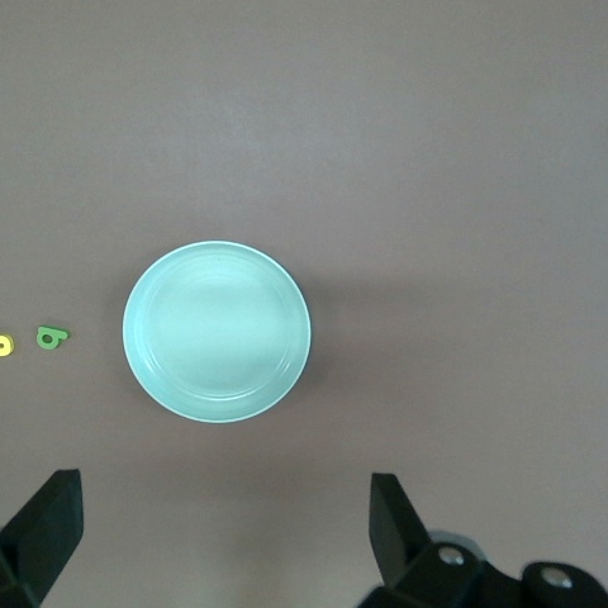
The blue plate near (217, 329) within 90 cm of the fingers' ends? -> Yes
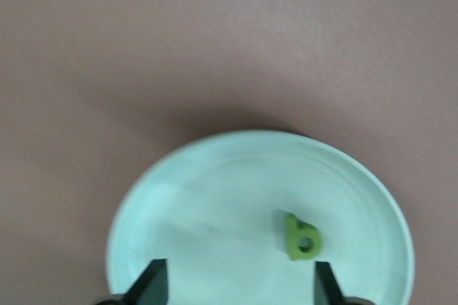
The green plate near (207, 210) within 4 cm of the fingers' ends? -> No
